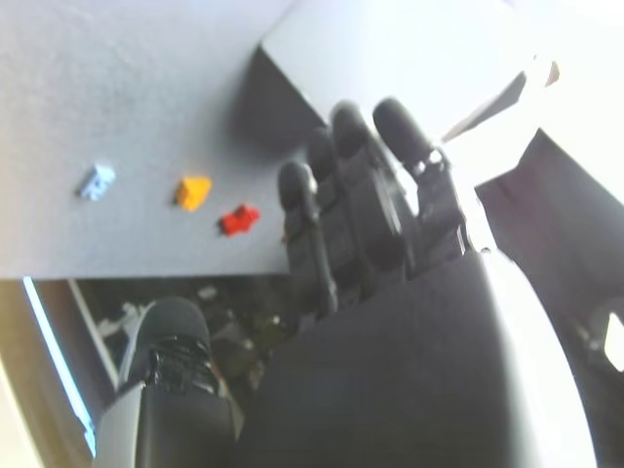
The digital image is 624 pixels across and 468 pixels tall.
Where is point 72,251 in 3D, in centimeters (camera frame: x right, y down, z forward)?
(-28.5, 0.2, 34.6)

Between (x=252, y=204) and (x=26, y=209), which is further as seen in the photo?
(x=252, y=204)

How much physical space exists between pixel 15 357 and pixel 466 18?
685 mm

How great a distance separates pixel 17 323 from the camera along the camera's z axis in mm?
486

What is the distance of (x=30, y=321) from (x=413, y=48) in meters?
0.66

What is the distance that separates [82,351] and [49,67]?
506 mm

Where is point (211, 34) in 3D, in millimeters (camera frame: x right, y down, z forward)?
(-94, -165, 245)

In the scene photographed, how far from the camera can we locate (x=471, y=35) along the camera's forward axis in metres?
0.21

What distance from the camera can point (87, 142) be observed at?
258mm

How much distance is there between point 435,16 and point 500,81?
0.226 feet

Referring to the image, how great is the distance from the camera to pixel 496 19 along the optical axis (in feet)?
0.69

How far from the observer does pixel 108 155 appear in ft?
0.91

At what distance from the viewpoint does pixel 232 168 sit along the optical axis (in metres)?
0.39

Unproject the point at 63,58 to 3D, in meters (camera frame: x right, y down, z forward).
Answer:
(-0.175, -0.123, 0.202)

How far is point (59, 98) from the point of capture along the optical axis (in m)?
0.22

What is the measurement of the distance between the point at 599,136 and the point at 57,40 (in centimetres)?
58.2

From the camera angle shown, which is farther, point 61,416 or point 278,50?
point 61,416

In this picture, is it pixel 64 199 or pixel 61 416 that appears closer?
pixel 64 199

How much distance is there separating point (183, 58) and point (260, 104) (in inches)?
3.69

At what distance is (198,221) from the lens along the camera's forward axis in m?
0.44

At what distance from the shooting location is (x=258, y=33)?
26.7cm
